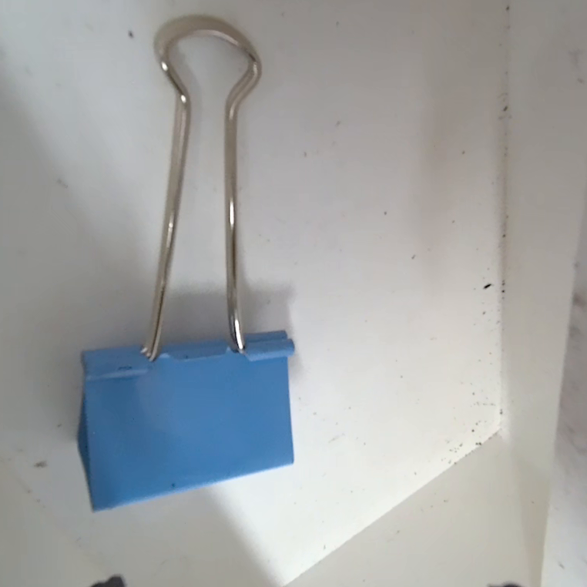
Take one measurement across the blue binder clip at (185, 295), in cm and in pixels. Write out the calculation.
Physical size ≈ 10.1 cm
Edges: (185, 17), (185, 488)
Size in the image = 488 − 17 = 471 px
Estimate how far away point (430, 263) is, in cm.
16.8
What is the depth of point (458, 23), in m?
0.13
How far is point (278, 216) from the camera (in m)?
0.14
